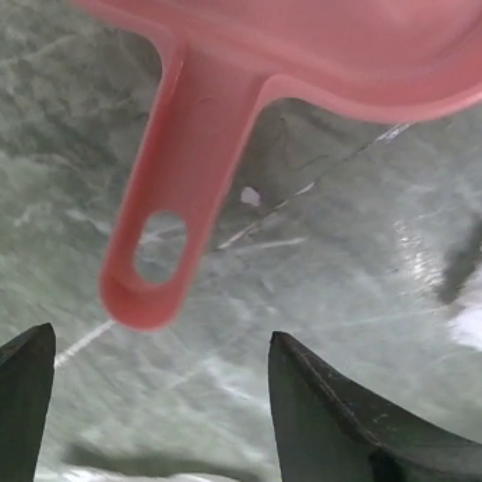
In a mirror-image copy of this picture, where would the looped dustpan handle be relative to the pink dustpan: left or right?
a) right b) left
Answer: a)
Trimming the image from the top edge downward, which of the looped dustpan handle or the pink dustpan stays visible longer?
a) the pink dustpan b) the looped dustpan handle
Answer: b)
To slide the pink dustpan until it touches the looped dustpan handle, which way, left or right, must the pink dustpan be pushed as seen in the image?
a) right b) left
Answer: b)
